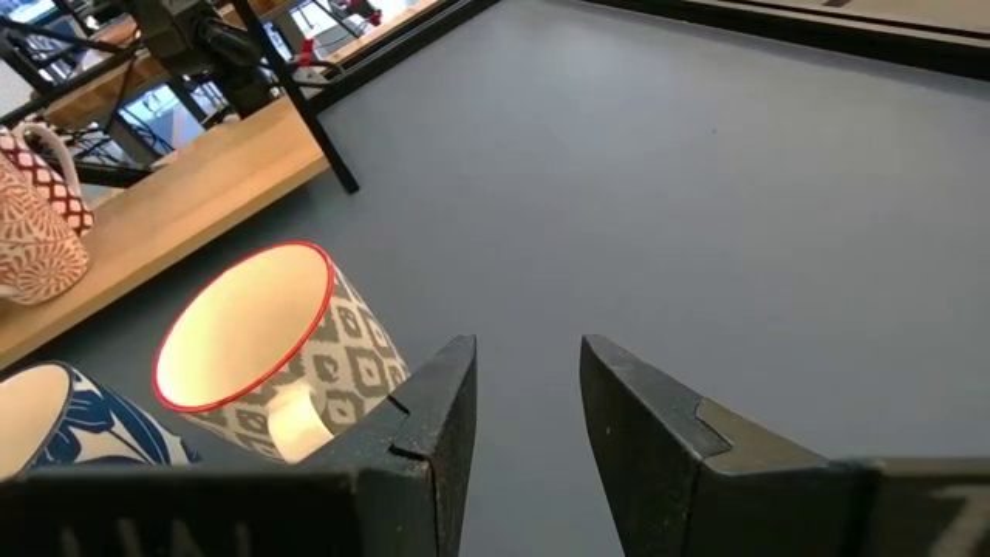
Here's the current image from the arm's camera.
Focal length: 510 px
Q: If the gripper closed right now aiming at the handle located at (x=300, y=433), on which side of the handle located at (x=300, y=433), from the camera's view, would the gripper close, left or right?
1) right
2) left
A: 1
Q: Moving the handle located at (x=300, y=433) which way, right or left, would make it less off-centre in the picture?
1) left
2) right
A: 2
